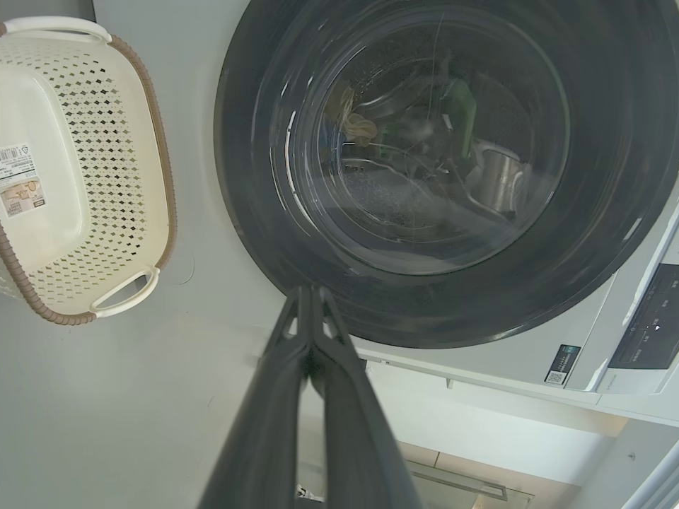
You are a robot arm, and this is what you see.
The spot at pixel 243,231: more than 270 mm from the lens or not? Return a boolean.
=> True
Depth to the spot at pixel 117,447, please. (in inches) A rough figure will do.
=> 25 in
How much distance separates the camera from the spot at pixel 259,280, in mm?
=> 514 mm
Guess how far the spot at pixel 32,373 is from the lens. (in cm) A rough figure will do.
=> 45 cm
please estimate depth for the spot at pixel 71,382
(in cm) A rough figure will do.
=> 52 cm
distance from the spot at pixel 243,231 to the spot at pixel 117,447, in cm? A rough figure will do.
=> 56 cm
